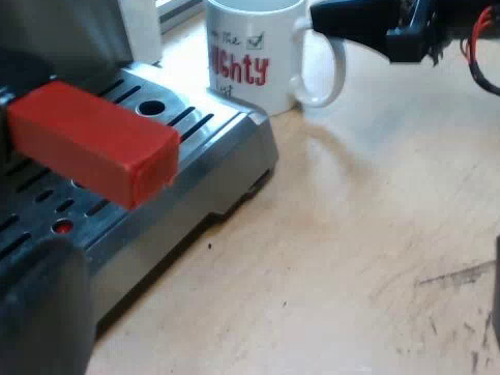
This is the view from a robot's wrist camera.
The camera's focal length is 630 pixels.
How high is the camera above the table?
29.3 centimeters

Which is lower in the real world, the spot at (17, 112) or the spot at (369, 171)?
the spot at (369, 171)

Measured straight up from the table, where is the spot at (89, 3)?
11.2 centimeters

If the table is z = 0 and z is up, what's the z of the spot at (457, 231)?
0.0 centimeters

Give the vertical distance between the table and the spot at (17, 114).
19.3 centimeters

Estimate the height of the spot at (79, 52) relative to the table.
8.2 centimeters

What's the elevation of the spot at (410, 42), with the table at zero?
12.1 centimeters

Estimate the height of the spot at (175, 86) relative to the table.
5.5 centimeters

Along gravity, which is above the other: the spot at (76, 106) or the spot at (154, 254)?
the spot at (76, 106)

